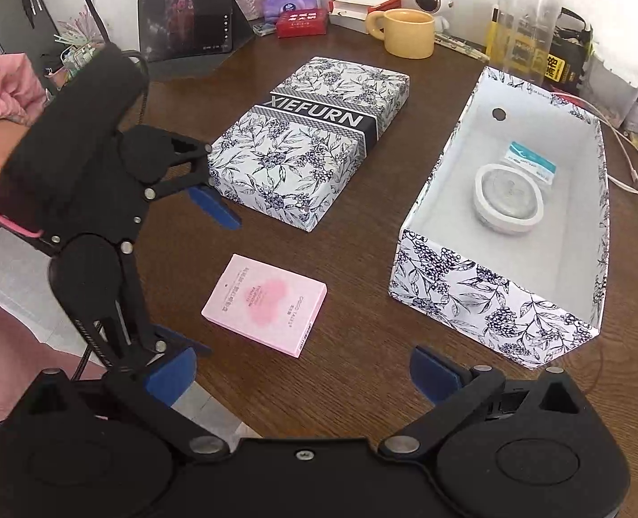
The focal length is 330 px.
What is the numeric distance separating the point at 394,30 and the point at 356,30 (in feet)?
0.507

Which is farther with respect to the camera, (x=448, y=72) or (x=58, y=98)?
(x=448, y=72)

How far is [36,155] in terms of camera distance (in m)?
0.084

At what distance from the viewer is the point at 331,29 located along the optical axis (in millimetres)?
593

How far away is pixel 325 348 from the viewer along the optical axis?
0.881ft

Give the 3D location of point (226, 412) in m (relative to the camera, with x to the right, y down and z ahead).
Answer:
(-0.081, 0.136, 0.266)

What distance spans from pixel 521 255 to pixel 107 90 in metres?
0.345

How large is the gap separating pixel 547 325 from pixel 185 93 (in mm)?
613

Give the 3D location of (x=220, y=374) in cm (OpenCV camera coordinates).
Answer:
(-8.3, 9.8, 26.5)

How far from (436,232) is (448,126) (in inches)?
7.08

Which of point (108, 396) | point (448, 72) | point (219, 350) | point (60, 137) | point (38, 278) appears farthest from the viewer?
point (38, 278)

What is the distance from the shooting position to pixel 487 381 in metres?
0.076

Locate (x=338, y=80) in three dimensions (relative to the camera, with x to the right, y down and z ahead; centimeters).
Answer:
(2.8, -24.0, 40.4)

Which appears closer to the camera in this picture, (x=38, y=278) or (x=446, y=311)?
(x=446, y=311)

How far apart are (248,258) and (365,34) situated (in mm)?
552

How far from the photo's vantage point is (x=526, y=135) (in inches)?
13.12

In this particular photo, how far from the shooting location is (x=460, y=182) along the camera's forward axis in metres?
0.335

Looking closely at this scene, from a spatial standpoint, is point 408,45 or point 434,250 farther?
point 408,45

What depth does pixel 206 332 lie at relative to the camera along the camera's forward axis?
0.286 metres

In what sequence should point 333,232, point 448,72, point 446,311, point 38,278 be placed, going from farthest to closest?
point 38,278
point 448,72
point 333,232
point 446,311

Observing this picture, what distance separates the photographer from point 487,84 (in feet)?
1.038

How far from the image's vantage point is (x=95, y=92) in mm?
102

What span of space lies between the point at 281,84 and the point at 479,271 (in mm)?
366
